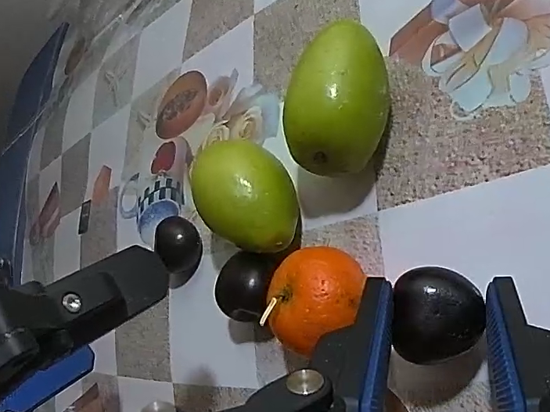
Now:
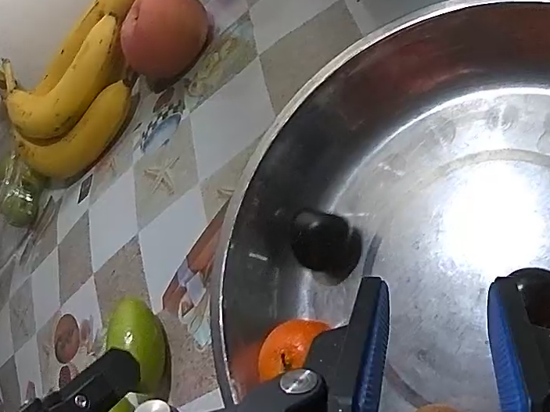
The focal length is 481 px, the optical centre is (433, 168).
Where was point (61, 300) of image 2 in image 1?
[185, 54]
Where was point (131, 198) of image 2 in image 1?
out of view
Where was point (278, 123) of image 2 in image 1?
out of view
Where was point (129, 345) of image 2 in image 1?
[344, 84]
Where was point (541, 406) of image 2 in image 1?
on the gripper
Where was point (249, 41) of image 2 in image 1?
out of view
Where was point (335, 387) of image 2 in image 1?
on the gripper
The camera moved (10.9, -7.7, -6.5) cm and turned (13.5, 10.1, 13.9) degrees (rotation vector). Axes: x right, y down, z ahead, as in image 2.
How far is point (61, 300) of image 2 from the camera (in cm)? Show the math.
Same point in image 1: (185, 54)
Lens distortion: too large to triangulate
Estimated depth ≈ 29.9 cm
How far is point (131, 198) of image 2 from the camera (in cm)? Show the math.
Same point in image 1: out of view, so can't triangulate
Estimated depth ≈ 29.5 cm
